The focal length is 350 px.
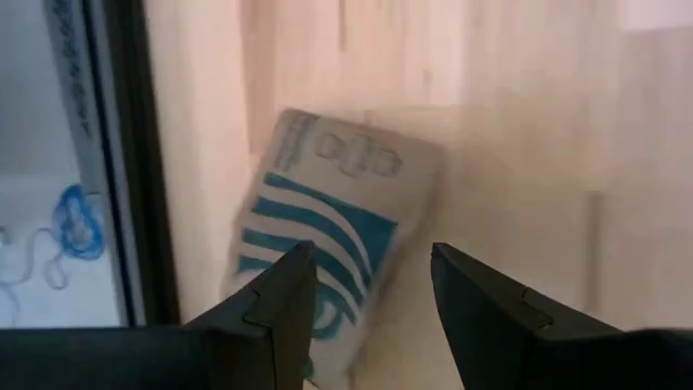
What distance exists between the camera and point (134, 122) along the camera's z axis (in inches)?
6.35

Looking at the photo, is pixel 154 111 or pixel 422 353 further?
pixel 154 111

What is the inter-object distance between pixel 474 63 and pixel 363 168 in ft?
0.163

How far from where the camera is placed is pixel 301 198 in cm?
11.8

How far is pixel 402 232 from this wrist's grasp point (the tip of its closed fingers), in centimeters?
1.1

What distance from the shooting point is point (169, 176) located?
167mm

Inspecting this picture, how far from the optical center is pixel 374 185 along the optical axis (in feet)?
0.366

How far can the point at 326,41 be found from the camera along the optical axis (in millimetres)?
129

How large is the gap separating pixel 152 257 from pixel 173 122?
6.7 cm

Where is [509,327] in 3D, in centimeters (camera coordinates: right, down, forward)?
(3.0, 2.4, 6.5)

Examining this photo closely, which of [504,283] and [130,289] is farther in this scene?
[130,289]

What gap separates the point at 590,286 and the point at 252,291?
10.4cm

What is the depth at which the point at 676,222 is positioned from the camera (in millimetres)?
100

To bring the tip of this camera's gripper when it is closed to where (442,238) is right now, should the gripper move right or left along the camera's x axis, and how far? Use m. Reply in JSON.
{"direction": "right", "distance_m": 0.023}

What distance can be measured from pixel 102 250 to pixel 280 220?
0.362 ft

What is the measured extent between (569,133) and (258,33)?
0.117 m

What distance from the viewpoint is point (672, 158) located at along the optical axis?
0.098 m

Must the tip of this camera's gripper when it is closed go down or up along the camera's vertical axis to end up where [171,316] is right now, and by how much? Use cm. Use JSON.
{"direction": "down", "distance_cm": 4.1}

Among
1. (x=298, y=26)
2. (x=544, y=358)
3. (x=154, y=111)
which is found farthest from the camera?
(x=154, y=111)

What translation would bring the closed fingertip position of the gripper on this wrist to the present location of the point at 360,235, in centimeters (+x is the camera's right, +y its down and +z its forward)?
(-0.7, -0.7, 0.4)

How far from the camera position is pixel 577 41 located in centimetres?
10.2

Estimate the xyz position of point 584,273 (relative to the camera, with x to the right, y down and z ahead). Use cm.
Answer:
(7.4, 2.4, 11.0)

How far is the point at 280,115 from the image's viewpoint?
5.54 inches

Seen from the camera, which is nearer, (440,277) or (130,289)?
(440,277)

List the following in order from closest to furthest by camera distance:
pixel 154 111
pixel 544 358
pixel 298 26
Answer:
pixel 544 358 < pixel 298 26 < pixel 154 111

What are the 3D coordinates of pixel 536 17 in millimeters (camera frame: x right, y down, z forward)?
(56, -54, 104)

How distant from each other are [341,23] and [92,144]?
0.126 metres
